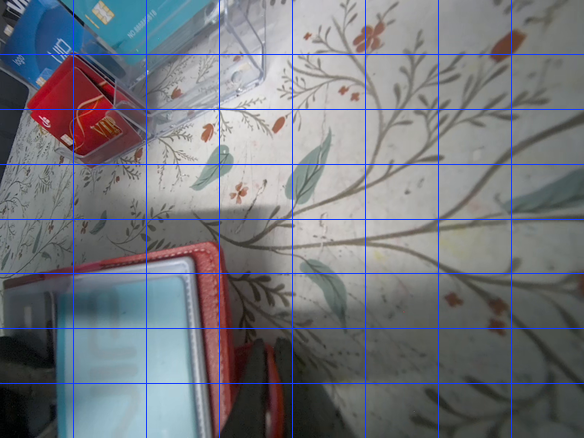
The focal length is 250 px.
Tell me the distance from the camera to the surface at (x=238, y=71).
~14.1 cm

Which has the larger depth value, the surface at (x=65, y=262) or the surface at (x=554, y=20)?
The surface at (x=65, y=262)

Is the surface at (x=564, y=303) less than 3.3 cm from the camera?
No

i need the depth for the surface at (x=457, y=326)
~7.6 cm

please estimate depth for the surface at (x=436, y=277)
~8.0 cm

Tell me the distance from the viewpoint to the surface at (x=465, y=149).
~8.3 cm

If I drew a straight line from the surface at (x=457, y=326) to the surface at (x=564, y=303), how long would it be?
~2.4 cm

